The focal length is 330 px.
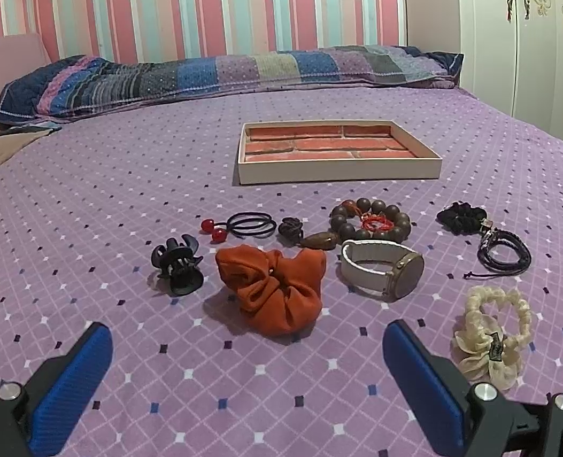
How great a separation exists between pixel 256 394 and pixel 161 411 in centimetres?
6.9

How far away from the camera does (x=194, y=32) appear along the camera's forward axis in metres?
1.62

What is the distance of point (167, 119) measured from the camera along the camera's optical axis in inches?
37.35

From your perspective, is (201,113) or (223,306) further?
(201,113)

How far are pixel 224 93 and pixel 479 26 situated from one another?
129.4 centimetres

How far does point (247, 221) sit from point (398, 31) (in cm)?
196.9

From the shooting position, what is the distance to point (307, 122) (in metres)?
0.68

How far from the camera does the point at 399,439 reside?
0.18 meters

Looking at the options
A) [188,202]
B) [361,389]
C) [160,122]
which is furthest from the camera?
[160,122]

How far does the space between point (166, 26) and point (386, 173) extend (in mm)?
1732

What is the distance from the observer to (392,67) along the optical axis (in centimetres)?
132.0

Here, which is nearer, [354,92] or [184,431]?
[184,431]

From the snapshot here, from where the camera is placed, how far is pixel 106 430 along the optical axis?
178 millimetres

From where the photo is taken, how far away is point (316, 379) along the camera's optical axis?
21.9cm

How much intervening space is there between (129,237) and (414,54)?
1771 millimetres

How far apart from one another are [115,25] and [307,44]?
1163 mm

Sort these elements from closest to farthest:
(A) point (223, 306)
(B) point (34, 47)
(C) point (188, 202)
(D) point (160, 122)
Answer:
(A) point (223, 306), (C) point (188, 202), (D) point (160, 122), (B) point (34, 47)

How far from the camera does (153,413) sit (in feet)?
0.63

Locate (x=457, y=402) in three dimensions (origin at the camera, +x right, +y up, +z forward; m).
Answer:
(0.046, -0.043, 0.066)

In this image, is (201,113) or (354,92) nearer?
(201,113)

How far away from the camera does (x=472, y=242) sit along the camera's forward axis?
0.34m

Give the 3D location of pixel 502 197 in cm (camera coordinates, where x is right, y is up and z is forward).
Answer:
(35.3, 4.7, 43.5)

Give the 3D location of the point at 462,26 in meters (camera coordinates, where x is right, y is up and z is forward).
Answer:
(0.894, 0.940, 1.176)
